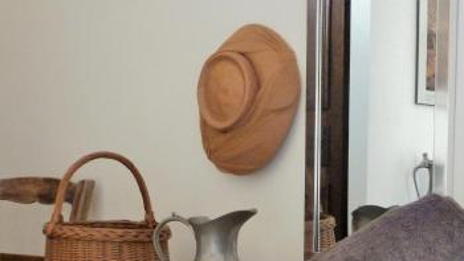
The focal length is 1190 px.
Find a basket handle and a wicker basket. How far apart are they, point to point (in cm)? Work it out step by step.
Basket handle: pixel (77, 167), depth ≈ 272.3 cm
Wicker basket: pixel (104, 257), depth ≈ 261.9 cm
Gap across the image ≈ 21.9 cm
Depth gap = 272.3 - 261.9 = 10.4 cm
Distance = √(gap across the image² + depth gap²) = √(21.9² + 10.4²) = 24.2 cm
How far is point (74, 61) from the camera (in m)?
3.474
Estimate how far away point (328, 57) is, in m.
2.604
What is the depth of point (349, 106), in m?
2.558
